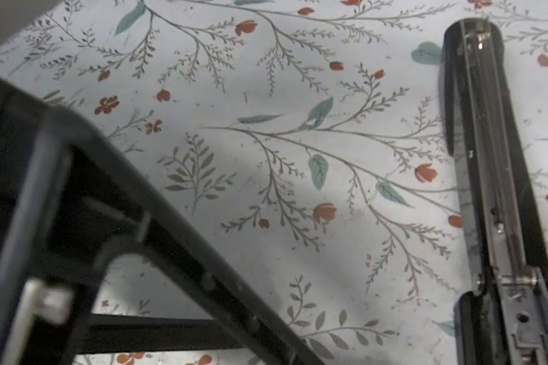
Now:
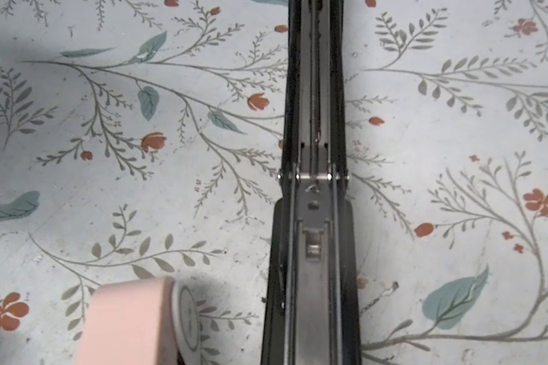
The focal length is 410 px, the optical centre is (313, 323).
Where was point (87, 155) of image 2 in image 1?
[264, 223]
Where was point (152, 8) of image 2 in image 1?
[319, 72]
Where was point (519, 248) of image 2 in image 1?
out of view
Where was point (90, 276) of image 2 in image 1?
hidden
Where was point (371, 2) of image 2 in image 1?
[544, 61]
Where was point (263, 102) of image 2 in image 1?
[431, 174]
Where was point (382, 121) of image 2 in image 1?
out of view
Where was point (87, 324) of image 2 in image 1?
out of view
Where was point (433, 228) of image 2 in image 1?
out of view
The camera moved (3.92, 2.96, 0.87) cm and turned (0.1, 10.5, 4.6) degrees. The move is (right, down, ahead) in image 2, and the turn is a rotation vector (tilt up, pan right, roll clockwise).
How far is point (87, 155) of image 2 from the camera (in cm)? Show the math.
In image 1: (264, 223)
Lens distortion: small, but non-square pixels can throw off triangulation
Estimated depth ≈ 18.9 cm
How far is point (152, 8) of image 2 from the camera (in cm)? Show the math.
In image 1: (319, 72)
Lens distortion: small, but non-square pixels can throw off triangulation
Estimated depth ≈ 23.5 cm
